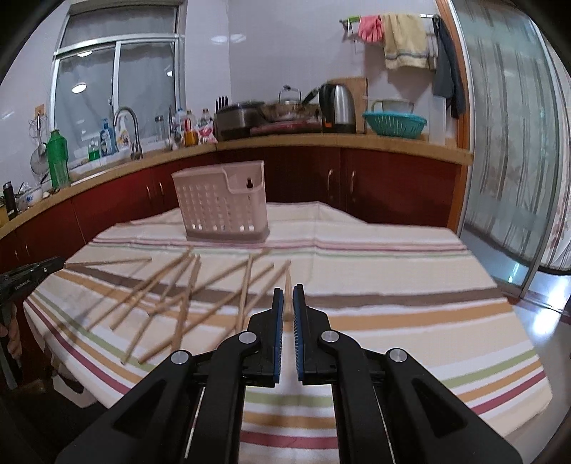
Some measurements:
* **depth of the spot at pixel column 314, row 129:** 100 cm.
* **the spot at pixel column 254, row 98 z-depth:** 146 cm.
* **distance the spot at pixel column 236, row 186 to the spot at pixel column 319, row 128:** 82 cm.
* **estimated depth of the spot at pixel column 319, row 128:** 103 cm.
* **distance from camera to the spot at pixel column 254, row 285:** 31 cm.
